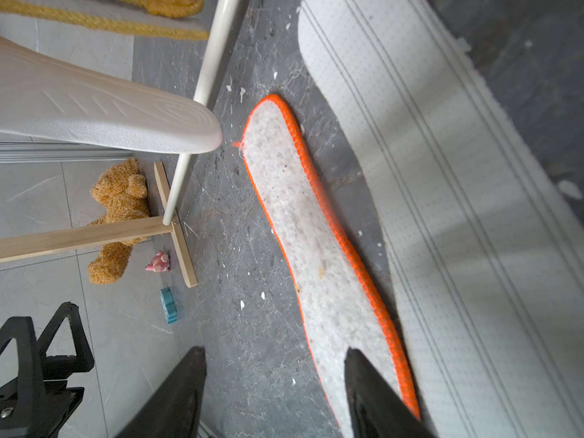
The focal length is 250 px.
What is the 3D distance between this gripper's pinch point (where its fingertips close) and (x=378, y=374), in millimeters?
36

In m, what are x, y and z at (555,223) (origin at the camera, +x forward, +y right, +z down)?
(0.083, 0.083, 0.001)

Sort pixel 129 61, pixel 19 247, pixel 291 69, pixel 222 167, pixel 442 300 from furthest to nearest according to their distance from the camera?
pixel 129 61 > pixel 19 247 > pixel 222 167 > pixel 291 69 > pixel 442 300

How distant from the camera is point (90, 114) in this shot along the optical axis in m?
0.126

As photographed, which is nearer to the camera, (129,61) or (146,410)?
(146,410)

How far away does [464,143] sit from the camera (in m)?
0.097

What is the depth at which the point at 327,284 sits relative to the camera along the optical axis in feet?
0.515

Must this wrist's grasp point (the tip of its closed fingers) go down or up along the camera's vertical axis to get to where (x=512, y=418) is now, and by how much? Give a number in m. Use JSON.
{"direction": "down", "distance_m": 0.021}

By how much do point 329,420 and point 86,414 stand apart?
66.9 cm

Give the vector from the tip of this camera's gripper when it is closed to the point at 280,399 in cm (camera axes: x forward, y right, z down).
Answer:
(14.5, -0.6, 11.4)

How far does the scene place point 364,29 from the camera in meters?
0.112

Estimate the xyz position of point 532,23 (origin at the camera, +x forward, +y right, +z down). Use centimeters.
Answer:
(8.1, 7.4, -5.6)

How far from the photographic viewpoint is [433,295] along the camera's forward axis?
0.115 metres

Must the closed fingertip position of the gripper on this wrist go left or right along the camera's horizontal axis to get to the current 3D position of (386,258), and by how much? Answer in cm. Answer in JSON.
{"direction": "right", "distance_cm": 5.4}

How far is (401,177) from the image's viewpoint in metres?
0.117

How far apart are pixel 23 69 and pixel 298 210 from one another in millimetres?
155

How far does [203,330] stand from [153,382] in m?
0.370

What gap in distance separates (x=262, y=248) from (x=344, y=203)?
103 millimetres

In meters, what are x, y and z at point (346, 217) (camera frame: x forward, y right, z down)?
(0.147, 0.032, -0.001)

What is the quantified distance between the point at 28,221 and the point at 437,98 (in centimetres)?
87.6

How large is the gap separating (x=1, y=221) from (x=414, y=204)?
0.885m

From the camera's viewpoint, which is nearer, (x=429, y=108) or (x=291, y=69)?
(x=429, y=108)

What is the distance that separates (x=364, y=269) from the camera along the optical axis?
0.457 ft

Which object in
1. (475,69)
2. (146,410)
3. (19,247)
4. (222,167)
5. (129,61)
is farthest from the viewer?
(129,61)

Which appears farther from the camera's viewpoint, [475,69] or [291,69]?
[291,69]

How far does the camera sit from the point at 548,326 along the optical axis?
8.8cm

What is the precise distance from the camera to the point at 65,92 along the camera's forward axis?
0.392ft
